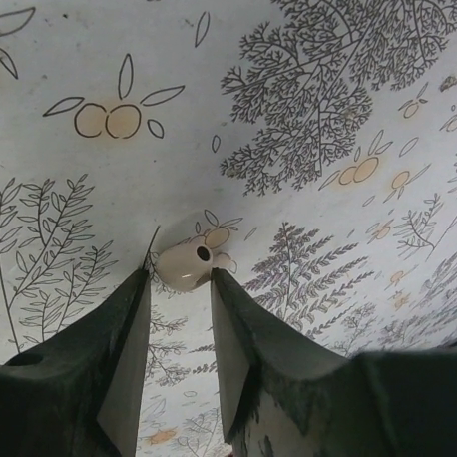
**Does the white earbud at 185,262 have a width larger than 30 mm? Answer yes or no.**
No.

